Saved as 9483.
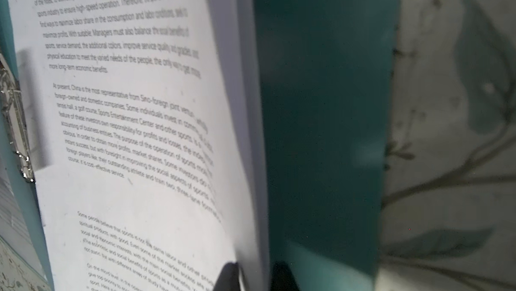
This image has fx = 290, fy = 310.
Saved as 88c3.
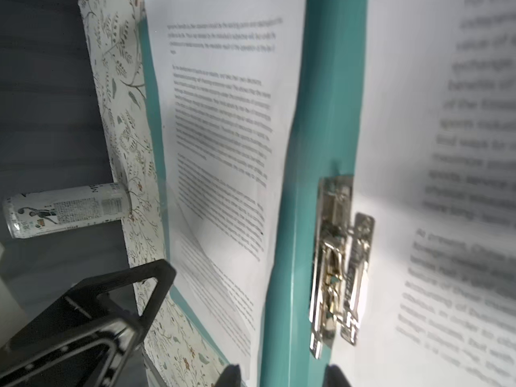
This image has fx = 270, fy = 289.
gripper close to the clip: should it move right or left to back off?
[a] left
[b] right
a
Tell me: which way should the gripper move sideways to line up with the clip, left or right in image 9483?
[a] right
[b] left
b
